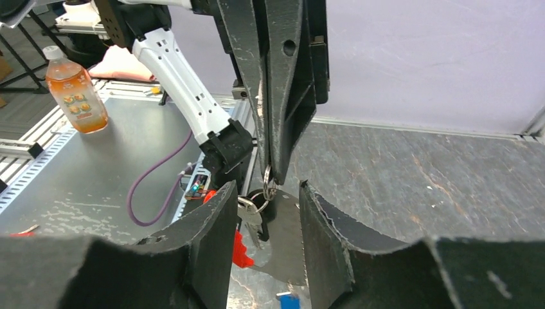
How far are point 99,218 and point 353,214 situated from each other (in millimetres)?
489

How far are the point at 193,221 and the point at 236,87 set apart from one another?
0.163m

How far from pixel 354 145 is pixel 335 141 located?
0.150ft

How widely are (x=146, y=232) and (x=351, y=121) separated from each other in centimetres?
55.3

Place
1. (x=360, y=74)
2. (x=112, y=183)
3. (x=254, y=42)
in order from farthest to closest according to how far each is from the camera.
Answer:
(x=360, y=74)
(x=112, y=183)
(x=254, y=42)

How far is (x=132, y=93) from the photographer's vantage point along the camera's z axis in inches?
32.21

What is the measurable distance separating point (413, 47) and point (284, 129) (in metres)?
0.616

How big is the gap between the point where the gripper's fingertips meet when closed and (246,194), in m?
0.432

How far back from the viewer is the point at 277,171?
169mm

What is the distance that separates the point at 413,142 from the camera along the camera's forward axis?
0.685 meters

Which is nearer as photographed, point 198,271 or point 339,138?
point 198,271

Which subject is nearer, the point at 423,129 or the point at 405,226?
the point at 405,226

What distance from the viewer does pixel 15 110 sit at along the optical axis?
202.3 centimetres

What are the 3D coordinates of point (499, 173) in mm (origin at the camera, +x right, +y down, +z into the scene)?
(511, 40, 617)

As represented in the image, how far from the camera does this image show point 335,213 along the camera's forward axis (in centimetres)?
9.8

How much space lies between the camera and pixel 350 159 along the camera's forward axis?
0.643 m

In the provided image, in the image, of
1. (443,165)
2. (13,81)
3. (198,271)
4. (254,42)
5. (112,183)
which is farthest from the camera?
(13,81)

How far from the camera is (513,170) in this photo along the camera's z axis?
2.044ft

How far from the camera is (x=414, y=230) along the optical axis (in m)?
0.520

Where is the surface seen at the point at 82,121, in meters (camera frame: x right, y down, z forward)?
(-0.450, -0.081, 0.657)

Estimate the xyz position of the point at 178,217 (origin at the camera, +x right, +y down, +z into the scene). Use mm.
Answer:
(-179, 119, 534)

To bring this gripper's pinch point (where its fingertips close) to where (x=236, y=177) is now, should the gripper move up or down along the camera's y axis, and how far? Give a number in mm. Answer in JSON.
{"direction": "down", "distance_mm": 29}

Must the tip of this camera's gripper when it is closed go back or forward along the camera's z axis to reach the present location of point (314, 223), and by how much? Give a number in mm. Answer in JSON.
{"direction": "back", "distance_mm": 54}

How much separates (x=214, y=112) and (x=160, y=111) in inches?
13.72

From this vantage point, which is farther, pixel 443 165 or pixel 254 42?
pixel 443 165

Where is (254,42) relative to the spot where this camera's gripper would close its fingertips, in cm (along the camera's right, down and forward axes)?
(-0.8, -8.4, 1.5)

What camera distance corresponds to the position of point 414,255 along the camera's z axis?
36 millimetres
